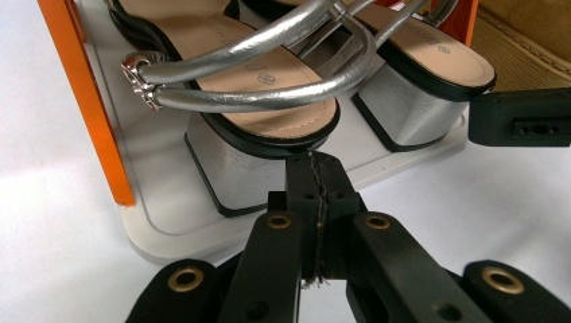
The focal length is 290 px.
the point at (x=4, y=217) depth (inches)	5
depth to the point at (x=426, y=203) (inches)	7
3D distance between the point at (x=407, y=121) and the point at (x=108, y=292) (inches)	7
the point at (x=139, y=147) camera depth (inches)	6
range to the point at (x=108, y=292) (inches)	5
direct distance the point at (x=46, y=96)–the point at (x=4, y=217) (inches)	3
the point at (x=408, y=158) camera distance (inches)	7
